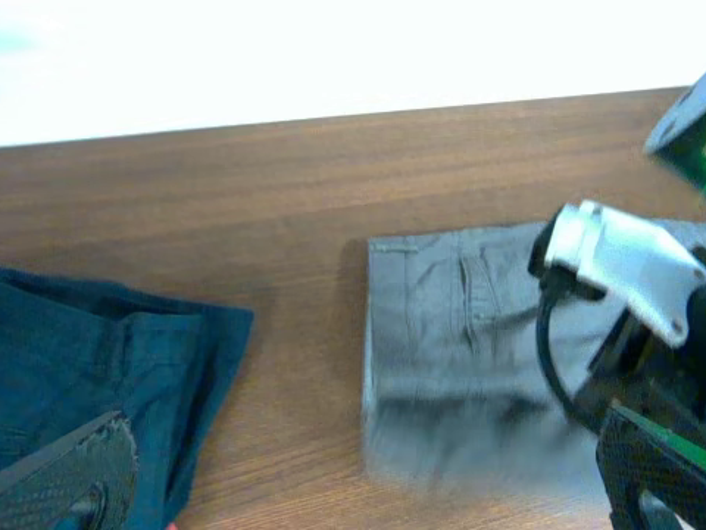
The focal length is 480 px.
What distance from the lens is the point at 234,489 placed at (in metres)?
0.38

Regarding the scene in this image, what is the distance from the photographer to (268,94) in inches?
22.57

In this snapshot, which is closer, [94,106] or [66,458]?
[66,458]

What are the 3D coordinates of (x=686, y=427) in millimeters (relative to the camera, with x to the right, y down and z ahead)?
(142, 70, 197)

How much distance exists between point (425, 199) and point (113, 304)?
0.34 metres

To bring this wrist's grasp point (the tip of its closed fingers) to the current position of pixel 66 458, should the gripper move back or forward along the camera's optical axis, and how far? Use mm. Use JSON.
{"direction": "back", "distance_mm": 19}

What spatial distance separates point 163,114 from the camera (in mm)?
561

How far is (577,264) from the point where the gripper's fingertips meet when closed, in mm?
167

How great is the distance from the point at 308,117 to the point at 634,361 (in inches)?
19.55

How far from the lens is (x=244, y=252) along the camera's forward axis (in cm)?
49.7

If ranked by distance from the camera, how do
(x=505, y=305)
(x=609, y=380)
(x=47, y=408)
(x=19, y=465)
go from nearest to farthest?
(x=19, y=465) < (x=609, y=380) < (x=47, y=408) < (x=505, y=305)

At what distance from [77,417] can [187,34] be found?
0.38m

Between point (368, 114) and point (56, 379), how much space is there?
45.6 centimetres

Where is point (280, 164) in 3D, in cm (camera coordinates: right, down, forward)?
(-8.5, -11.8, 56.4)

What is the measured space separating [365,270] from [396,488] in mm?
210

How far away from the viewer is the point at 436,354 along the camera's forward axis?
45.7 cm

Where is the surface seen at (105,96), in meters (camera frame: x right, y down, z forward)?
(-0.268, -0.183, 0.524)

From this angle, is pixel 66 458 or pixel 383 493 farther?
pixel 383 493

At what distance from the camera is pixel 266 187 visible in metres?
0.54

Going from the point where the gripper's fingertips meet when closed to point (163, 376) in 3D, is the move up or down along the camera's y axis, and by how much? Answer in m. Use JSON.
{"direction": "down", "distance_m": 0.045}

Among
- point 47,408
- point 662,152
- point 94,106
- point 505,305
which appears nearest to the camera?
point 662,152

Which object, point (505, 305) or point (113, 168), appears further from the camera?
point (113, 168)

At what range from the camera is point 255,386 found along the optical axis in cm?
42.7

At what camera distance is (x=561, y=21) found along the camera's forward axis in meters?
0.58

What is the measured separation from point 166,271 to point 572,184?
48.9 cm

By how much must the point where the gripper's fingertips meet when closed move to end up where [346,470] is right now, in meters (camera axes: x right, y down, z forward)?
(-0.008, 0.137, 0.301)

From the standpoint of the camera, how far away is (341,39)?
53.5 cm
